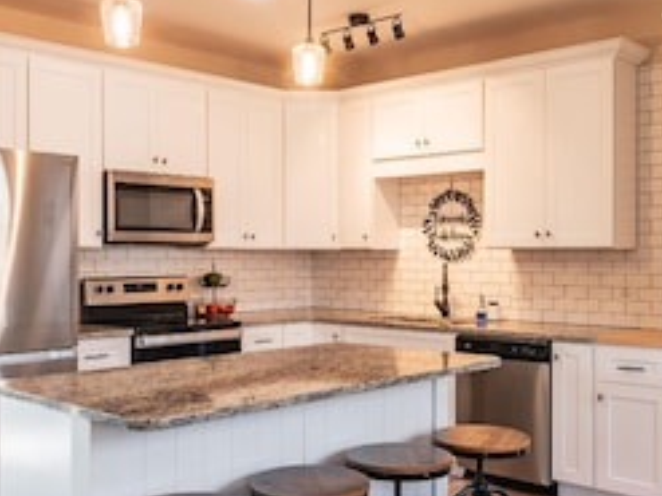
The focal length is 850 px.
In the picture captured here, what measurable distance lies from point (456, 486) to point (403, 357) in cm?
159

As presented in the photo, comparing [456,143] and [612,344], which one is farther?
[456,143]

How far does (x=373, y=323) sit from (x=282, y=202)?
1.10m

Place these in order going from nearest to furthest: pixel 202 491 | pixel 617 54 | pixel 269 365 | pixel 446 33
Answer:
pixel 202 491, pixel 269 365, pixel 617 54, pixel 446 33

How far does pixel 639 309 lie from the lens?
4725mm

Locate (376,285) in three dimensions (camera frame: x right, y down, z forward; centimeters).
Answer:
(32, 27, 600)

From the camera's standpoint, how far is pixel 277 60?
6146 millimetres

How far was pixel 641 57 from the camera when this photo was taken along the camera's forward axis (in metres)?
4.66

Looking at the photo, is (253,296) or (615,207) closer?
(615,207)

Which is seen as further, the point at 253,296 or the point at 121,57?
the point at 253,296

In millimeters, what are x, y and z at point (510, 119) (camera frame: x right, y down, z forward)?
(1036, -736, 4920)

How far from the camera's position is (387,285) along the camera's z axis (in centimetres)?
593

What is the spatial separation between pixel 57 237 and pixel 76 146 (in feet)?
2.89

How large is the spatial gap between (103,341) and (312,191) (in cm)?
199

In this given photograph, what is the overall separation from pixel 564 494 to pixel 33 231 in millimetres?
2964

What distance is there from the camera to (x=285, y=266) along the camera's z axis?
621cm

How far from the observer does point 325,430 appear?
3010 mm

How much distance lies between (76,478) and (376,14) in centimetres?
340

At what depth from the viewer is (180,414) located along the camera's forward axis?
212 centimetres

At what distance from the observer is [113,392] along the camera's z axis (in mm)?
2461

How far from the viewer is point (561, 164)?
15.4ft

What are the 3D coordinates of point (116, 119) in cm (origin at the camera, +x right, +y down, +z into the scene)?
(-122, -73, 489)

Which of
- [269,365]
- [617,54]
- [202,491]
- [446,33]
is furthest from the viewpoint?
[446,33]
